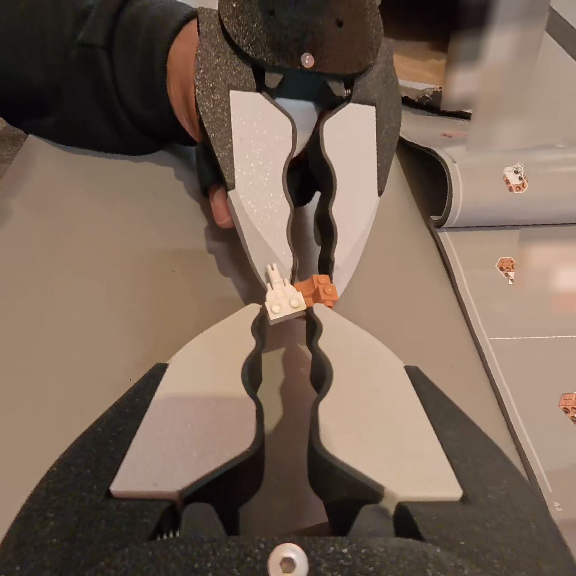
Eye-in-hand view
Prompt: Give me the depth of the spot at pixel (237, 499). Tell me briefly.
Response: About 0.068m from the camera.

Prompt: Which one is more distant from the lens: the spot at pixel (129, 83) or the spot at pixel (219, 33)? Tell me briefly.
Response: The spot at pixel (129, 83), it's more distant.

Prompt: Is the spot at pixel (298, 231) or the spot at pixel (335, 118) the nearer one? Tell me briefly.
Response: Closer: the spot at pixel (335, 118)

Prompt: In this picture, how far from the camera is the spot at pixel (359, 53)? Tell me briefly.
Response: Maybe 0.166m.

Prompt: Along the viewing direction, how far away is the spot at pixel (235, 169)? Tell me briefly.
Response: The camera is 0.151m from the spot at pixel (235, 169).

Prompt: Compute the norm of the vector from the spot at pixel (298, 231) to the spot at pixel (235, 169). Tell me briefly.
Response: roughly 0.103m

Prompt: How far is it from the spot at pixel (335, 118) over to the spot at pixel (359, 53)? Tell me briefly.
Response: Straight line: 0.030m.

